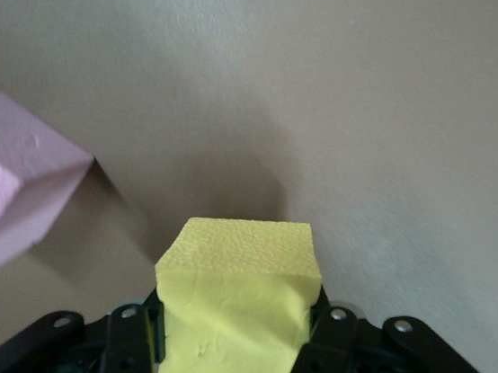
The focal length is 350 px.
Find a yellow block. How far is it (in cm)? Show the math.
Pixel: (239, 279)
Edge pixels: (159, 296), (317, 296)
Apparent size = 317 - 159 = 158 px
Physical size ≈ 5.4 cm
Distance = focal length · physical size / apparent size = 350 · 5.4 / 158 = 12.0 cm
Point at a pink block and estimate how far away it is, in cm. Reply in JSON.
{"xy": [30, 169], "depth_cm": 14.1}
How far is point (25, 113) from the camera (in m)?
0.184
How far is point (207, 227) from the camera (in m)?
0.150
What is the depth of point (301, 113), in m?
0.191
